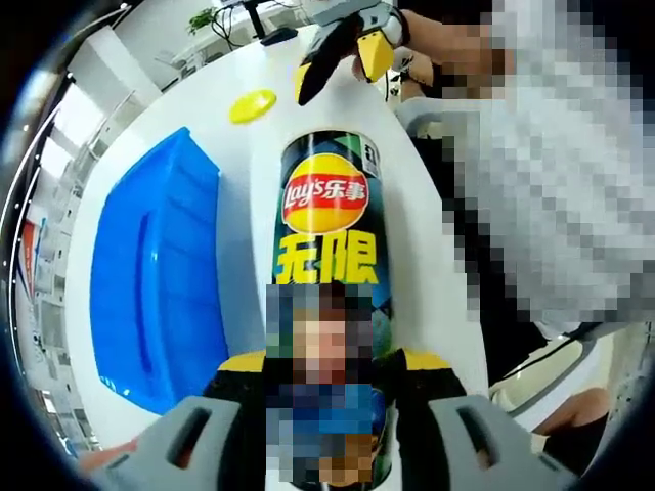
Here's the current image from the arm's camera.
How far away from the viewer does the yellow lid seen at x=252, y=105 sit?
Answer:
0.23 metres.
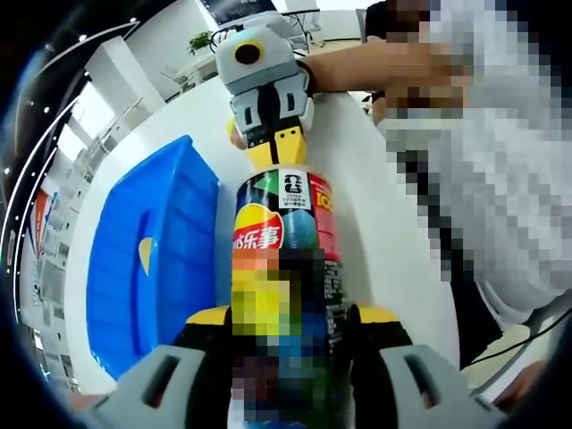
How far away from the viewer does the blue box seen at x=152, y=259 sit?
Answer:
0.09 metres.
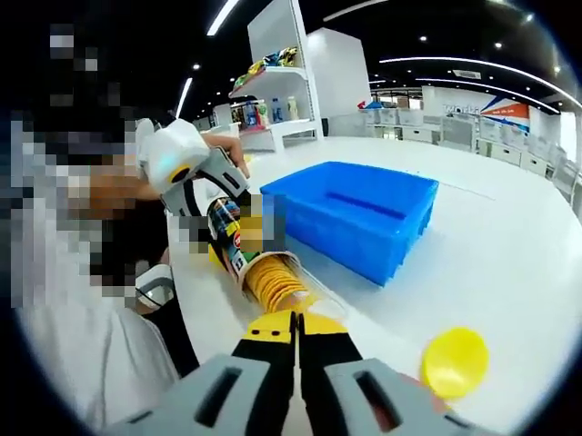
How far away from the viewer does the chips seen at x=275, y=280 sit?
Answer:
0.15 metres.
